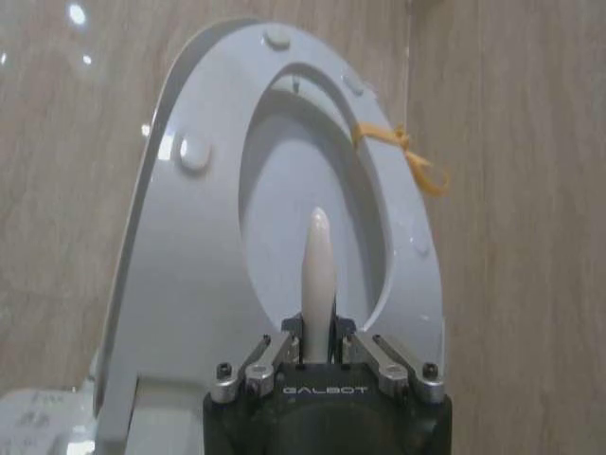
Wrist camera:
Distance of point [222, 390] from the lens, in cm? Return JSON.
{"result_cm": 11.5}
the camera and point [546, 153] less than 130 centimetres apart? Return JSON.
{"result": true}
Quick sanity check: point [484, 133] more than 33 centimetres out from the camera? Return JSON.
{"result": true}
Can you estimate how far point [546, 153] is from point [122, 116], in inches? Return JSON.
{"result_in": 35.2}
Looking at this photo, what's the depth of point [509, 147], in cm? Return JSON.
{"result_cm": 71.7}
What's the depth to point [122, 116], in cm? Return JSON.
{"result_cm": 63.4}
